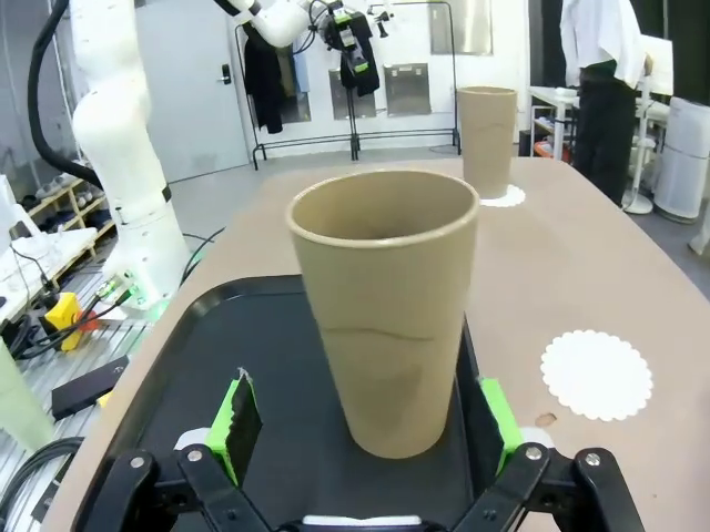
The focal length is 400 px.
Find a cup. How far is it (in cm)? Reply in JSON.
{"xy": [385, 320], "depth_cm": 16.1}
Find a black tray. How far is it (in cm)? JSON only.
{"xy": [255, 333], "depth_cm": 34.9}
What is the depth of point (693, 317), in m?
0.29
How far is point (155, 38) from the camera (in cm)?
307.7
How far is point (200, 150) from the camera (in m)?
3.74
